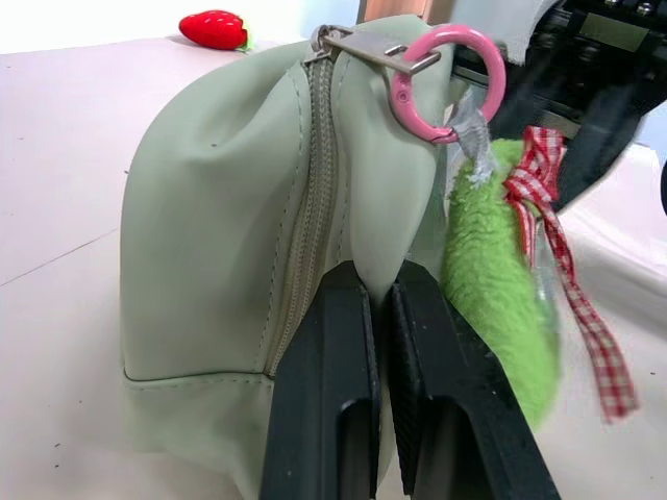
depth reading for the spot at (208, 323):
4.3 in
the spot at (468, 178)-the spot at (412, 309) closer to camera:
the spot at (412, 309)
pixel of the zipper:
(313, 207)
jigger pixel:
no jigger visible
